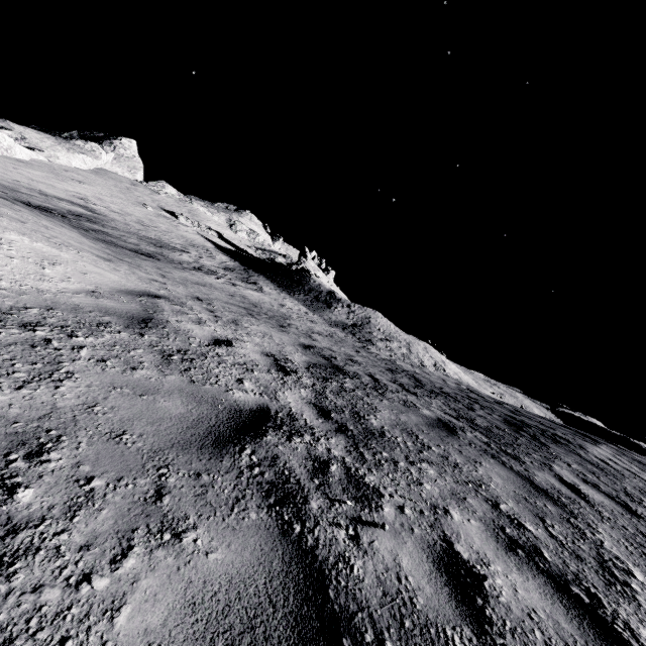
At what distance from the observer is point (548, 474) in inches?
200

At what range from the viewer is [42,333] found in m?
3.01

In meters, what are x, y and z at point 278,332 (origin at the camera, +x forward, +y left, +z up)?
(8.77, 1.22, -0.26)

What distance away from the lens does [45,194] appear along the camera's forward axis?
19.0m

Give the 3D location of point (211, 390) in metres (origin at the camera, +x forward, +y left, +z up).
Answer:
(3.27, 1.13, -0.68)

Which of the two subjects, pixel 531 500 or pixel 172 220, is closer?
pixel 531 500

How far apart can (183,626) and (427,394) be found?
8.59m

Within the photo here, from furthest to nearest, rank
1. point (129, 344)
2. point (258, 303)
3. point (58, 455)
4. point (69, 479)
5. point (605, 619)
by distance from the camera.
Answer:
point (258, 303) > point (129, 344) > point (605, 619) > point (58, 455) > point (69, 479)

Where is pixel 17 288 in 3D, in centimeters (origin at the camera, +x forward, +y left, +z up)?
(374, 354, 40)

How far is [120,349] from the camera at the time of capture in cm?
333

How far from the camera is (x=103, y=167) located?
40656 millimetres

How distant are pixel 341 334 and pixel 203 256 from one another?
50.3 feet

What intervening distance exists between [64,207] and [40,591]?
22.6 metres

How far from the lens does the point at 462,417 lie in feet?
24.6

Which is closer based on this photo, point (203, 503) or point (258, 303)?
point (203, 503)

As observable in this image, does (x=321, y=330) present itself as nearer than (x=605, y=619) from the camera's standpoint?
No

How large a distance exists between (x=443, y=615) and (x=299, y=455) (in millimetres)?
1408

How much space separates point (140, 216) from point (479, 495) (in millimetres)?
32439

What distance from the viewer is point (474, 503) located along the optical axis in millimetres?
3209

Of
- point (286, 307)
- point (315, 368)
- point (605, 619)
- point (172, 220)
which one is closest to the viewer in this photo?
point (605, 619)

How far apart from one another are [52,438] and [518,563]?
338cm

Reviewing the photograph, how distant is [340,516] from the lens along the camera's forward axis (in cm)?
224

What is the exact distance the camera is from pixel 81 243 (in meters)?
7.84
